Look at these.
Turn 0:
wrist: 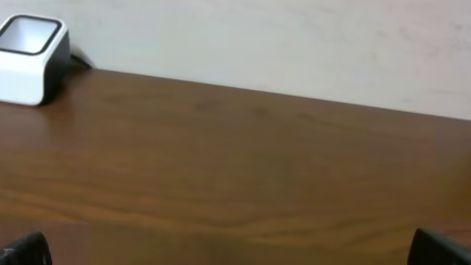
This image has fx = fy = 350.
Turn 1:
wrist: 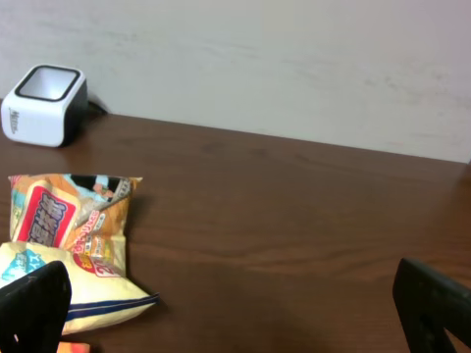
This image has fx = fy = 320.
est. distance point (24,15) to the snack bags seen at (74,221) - 40.8 cm
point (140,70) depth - 53.8 cm
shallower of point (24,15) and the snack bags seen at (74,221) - the snack bags seen at (74,221)
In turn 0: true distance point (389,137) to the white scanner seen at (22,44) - 53.2 cm
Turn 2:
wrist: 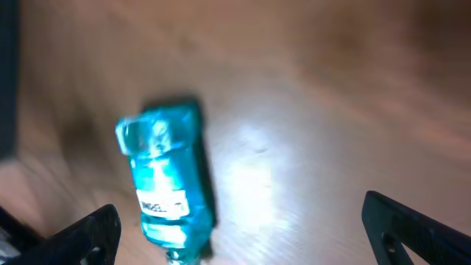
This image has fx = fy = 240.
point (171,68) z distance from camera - 22.1 cm
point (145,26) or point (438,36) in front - point (438,36)
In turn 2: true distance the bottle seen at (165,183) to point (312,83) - 15.0 cm
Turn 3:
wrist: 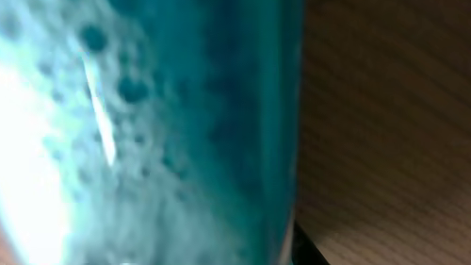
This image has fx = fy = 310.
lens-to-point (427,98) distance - 8.4 cm
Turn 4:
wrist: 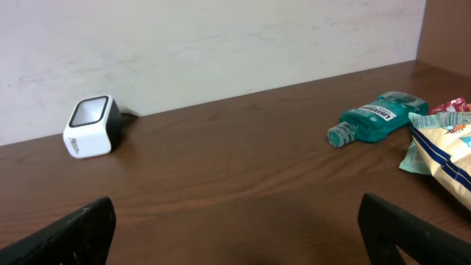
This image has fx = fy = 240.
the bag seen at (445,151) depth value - 23.6 cm
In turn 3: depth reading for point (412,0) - 7.6 cm
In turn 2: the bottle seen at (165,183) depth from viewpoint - 21.4 cm
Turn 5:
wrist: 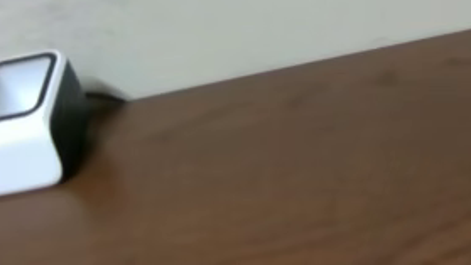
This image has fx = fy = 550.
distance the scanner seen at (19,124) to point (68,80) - 7.4 cm
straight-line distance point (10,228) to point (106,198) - 7.6 cm
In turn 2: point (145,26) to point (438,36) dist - 22.6 cm
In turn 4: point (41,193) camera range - 40.4 cm
